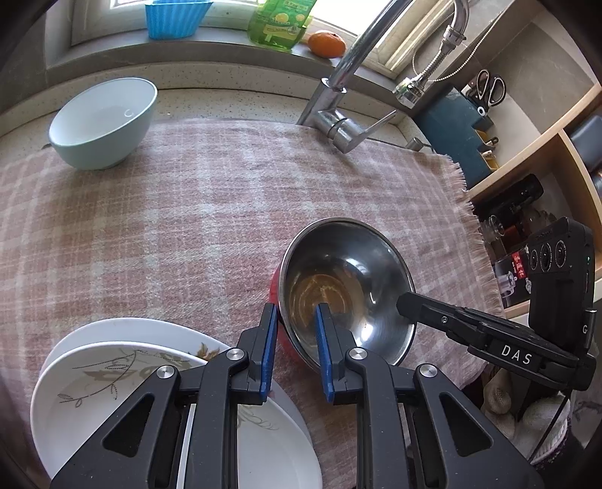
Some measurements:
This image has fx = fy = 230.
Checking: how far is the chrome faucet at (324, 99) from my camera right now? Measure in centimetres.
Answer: 24.6cm.
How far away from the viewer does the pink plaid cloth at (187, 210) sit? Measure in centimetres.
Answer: 17.4cm.
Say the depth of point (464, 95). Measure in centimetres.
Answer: 35.6cm.
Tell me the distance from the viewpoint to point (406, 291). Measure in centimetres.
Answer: 16.3cm.
